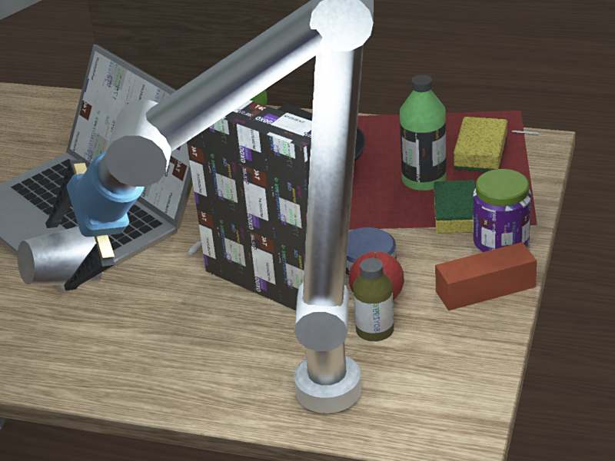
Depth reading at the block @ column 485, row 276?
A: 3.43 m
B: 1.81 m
B
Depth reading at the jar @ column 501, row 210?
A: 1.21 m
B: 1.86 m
B
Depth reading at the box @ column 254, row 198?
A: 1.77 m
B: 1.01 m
A
